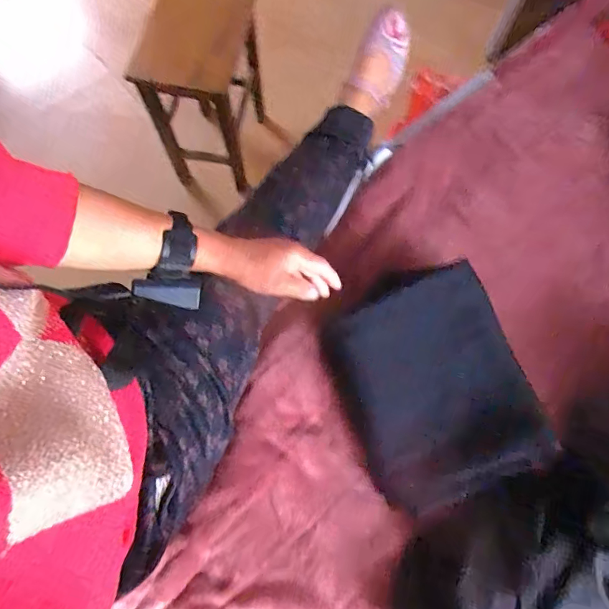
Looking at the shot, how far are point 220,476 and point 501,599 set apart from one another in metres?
0.36

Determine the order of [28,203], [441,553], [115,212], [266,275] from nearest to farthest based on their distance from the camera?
1. [28,203]
2. [115,212]
3. [266,275]
4. [441,553]

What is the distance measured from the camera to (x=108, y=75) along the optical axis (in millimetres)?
1716

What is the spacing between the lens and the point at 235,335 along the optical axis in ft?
1.74

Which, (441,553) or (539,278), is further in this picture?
(539,278)

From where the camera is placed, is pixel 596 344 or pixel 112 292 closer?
pixel 112 292

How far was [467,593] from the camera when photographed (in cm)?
51.9

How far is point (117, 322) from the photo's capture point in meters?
0.45

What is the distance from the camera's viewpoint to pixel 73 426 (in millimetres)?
305

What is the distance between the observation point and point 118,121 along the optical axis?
69.90 inches

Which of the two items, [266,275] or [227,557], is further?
[227,557]

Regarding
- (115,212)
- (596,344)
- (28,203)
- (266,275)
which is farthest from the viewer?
(596,344)

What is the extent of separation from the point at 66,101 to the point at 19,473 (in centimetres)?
198.6

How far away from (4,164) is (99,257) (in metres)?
0.11

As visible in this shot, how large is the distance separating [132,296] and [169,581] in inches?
14.07

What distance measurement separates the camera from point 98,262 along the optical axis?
435 mm

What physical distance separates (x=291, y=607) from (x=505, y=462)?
0.32m

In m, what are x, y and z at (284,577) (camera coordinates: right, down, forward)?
(-0.025, 0.342, 0.552)

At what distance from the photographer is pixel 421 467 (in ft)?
1.89

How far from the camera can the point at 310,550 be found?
563mm

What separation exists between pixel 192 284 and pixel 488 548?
1.547 ft

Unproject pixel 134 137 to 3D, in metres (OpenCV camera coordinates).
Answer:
(-0.689, -0.679, 1.787)

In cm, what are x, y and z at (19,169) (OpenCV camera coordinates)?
(-23.2, -11.0, 35.8)
